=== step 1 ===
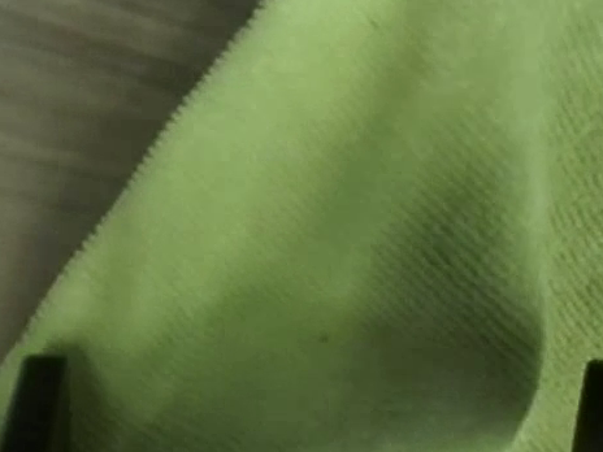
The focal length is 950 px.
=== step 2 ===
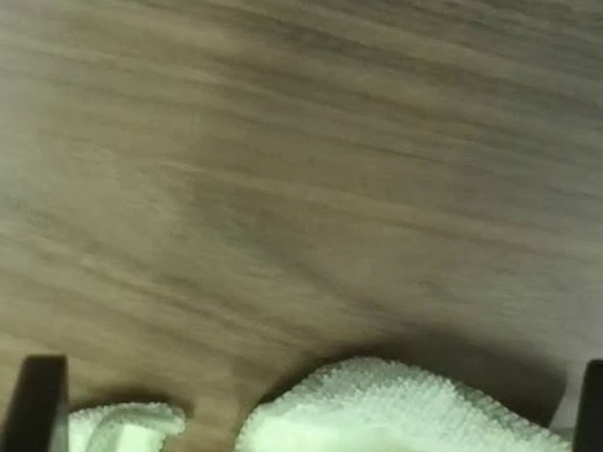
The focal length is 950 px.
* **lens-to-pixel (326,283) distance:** 11.0 inches.
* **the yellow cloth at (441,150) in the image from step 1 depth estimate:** 6.8 inches.
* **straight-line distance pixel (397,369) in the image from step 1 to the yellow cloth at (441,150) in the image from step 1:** 1.6 inches.
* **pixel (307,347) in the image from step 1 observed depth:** 6.7 inches.
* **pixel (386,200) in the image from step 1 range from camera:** 6.7 inches.
